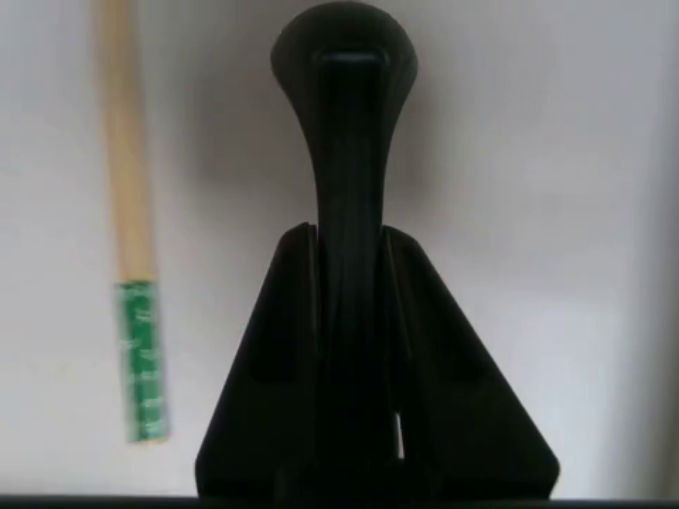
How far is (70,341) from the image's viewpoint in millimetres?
206

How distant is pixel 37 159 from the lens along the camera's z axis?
7.69 inches

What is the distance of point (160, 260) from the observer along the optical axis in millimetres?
202

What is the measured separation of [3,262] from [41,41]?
0.098 metres

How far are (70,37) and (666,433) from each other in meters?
0.295

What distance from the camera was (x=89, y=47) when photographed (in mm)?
183

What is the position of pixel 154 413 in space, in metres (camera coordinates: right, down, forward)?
(-0.085, 0.074, 0.209)

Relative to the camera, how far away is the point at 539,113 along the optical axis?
19.0cm

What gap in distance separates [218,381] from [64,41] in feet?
0.518

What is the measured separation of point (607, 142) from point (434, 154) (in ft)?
0.219

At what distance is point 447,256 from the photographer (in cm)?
19.8

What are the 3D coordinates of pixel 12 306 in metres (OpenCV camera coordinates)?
(-0.151, 0.024, 0.204)

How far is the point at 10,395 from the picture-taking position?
20.8 centimetres

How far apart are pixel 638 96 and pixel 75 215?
0.238 m

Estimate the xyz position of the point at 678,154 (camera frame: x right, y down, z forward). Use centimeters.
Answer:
(12.9, -3.8, 18.3)

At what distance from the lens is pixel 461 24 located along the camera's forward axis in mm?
182

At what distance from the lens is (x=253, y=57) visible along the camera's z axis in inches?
7.15
